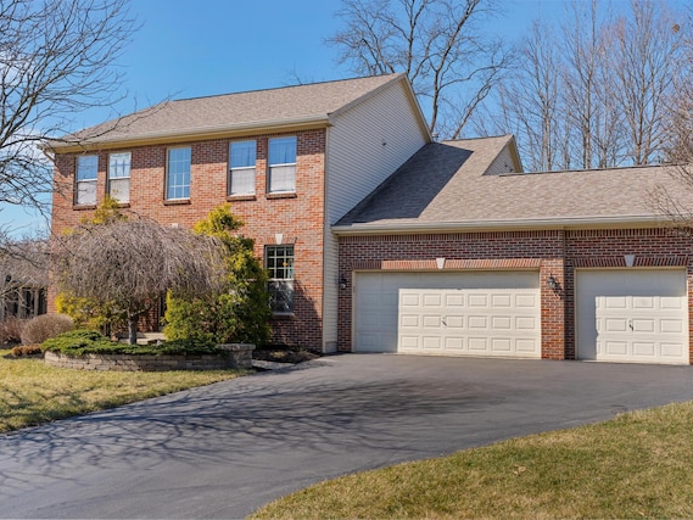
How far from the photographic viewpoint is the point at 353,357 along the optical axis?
50.2ft

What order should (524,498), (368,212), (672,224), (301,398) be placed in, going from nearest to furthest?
(524,498), (301,398), (672,224), (368,212)

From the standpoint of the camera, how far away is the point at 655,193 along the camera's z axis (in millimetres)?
14131

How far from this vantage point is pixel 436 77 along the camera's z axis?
32.5 m

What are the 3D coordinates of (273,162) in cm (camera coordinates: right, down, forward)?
(-196, -261, 1720)

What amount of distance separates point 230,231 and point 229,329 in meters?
2.97

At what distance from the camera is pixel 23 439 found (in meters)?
7.28

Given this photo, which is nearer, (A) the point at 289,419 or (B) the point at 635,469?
(B) the point at 635,469

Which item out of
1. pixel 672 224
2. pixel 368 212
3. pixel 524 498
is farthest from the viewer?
pixel 368 212

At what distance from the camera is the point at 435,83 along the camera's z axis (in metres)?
32.5

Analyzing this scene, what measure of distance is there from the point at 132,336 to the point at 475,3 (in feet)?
84.1

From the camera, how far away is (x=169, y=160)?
18712 millimetres

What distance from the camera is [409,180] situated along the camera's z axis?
19.9 meters

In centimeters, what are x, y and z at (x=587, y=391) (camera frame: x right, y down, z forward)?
(382, 208, 1014)

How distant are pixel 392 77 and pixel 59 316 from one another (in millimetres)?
12000

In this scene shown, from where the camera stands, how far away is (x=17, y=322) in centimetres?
1848

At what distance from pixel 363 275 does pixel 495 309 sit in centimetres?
354

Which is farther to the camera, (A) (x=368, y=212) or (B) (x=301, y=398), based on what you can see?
(A) (x=368, y=212)

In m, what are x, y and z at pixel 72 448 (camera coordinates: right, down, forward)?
(-2.89, 1.99, 6.79)

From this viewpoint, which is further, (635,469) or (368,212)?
(368,212)

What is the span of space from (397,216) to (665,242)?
20.9 feet

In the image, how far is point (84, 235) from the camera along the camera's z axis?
42.1 ft

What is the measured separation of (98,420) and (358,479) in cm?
425
